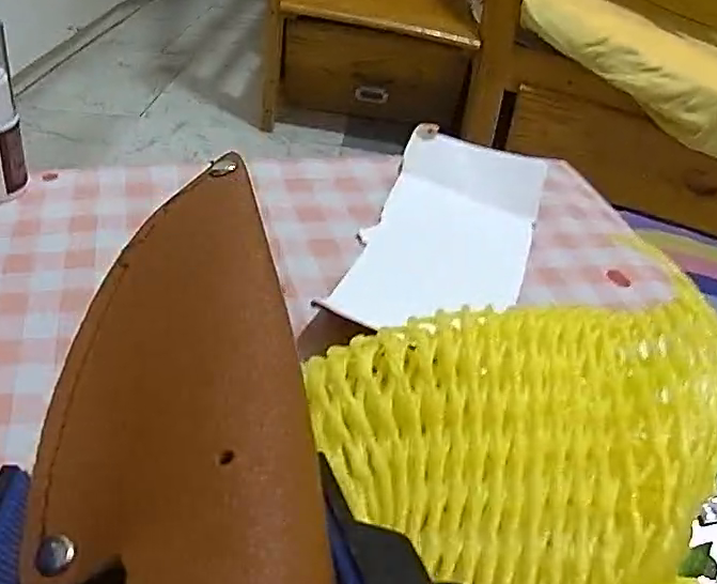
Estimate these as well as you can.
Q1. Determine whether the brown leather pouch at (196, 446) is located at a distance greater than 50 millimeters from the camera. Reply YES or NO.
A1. YES.

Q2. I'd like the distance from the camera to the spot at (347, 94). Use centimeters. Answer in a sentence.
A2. The distance from the camera to the spot at (347, 94) is 141.6 centimeters.

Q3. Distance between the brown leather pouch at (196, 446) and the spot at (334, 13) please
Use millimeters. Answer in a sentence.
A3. Measured point to point, the brown leather pouch at (196, 446) and the spot at (334, 13) are 1281 millimeters apart.

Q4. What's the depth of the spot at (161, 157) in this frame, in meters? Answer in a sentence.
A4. The z-distance from the camera to the spot at (161, 157) is 1.227 meters.

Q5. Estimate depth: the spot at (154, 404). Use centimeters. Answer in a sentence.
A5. The camera sees the spot at (154, 404) at a depth of 10.9 centimeters.

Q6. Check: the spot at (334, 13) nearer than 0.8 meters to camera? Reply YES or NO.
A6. NO.

